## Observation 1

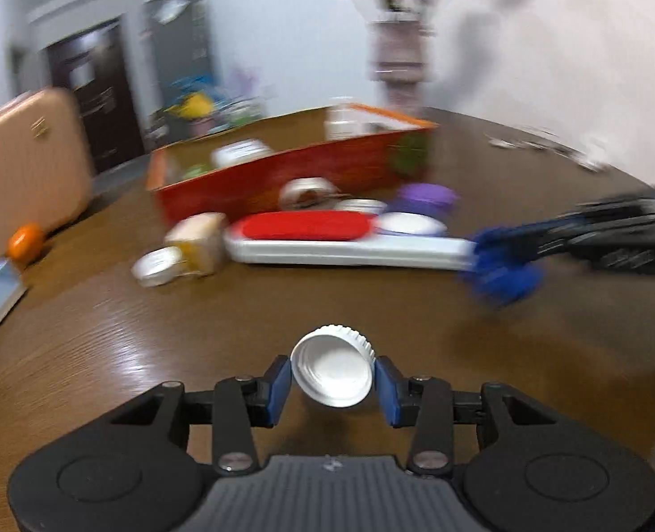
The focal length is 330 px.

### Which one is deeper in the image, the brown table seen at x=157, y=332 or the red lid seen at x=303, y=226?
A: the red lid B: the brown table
A

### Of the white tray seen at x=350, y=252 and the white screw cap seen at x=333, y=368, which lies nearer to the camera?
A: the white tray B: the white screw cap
B

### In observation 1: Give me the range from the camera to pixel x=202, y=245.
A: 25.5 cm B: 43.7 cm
A

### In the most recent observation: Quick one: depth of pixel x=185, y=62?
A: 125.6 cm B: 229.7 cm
B

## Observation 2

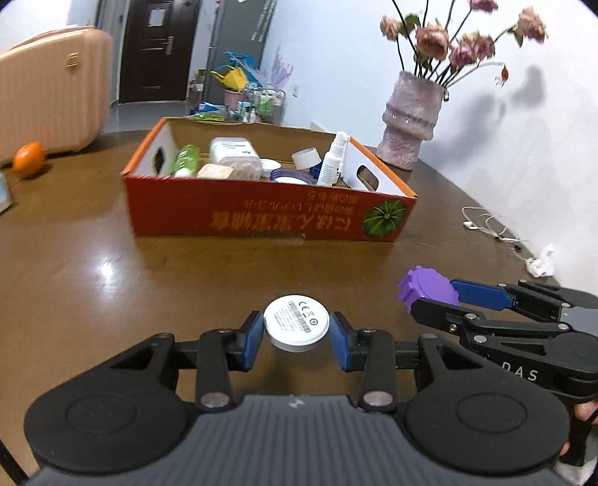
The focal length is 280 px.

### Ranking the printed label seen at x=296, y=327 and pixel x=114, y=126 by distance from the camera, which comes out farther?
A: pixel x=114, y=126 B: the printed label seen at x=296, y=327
A

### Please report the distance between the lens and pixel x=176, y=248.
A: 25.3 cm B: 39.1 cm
A

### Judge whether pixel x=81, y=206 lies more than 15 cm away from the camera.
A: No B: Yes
B

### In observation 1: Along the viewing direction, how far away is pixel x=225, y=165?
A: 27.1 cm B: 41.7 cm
B

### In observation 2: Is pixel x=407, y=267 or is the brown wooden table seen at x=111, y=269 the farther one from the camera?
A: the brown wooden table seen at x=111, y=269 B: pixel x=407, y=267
B

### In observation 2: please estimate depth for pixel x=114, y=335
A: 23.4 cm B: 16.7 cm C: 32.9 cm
B

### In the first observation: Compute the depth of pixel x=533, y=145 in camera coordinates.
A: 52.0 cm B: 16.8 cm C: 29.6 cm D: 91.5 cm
A

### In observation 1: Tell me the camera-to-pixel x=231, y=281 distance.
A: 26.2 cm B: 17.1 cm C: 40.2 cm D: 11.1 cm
A

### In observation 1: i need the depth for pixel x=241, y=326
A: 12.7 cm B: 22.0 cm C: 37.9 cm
B

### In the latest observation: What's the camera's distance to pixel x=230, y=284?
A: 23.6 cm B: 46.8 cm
A

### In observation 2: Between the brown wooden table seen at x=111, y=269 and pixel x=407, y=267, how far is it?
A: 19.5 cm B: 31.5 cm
B

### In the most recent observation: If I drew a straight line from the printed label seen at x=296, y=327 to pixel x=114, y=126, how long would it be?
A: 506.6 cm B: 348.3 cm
B

